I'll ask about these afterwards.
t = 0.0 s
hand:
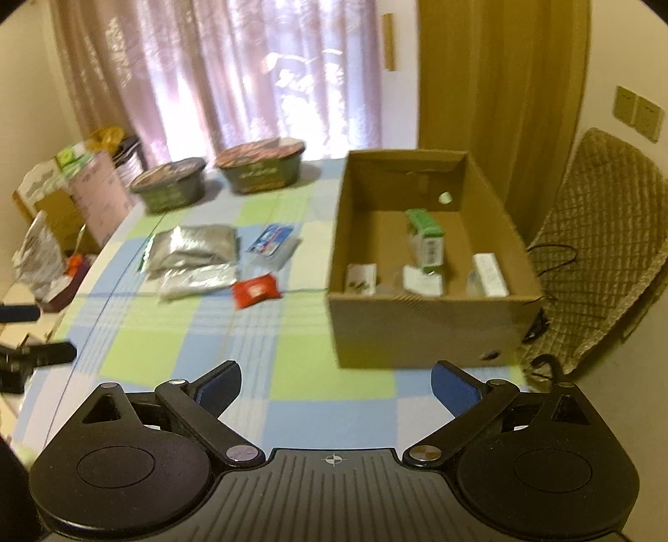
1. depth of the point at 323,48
115.3 cm, roughly.
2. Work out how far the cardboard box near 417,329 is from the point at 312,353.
14.7 cm or so.
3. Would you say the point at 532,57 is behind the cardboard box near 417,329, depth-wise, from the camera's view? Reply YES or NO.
YES
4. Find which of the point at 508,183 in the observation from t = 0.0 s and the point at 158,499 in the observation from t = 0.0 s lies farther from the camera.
The point at 508,183 in the observation from t = 0.0 s sits farther back.
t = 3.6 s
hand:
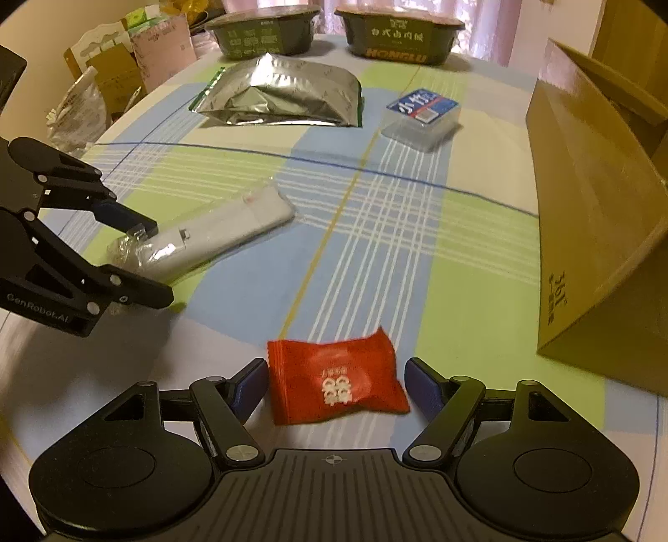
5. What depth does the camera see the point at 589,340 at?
Looks like 12.9 cm.
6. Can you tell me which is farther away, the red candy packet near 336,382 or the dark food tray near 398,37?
The dark food tray sits farther back.
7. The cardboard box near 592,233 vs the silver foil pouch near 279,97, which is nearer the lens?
The cardboard box is nearer the lens.
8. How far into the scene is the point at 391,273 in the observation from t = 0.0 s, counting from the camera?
That's 46.6 cm.
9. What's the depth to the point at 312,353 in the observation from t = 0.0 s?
38.6 cm.
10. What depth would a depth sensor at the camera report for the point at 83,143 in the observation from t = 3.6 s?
73.9 cm.
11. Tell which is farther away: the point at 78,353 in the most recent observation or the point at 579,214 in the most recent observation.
The point at 78,353 in the most recent observation is further.
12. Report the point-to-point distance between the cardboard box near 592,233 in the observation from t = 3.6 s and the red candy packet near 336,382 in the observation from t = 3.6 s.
Approximately 16.1 cm.
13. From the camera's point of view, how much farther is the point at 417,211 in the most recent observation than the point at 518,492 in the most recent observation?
Roughly 18.8 cm.
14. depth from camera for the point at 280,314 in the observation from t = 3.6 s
Roughly 18.6 cm.
